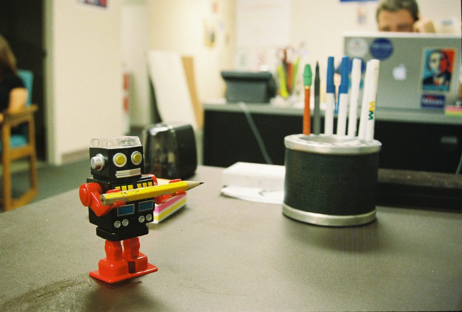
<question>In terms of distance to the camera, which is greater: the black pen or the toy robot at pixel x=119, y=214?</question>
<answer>the black pen</answer>
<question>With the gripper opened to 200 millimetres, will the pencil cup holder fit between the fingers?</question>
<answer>yes</answer>
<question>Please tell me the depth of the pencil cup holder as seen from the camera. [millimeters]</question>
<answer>about 644 millimetres</answer>
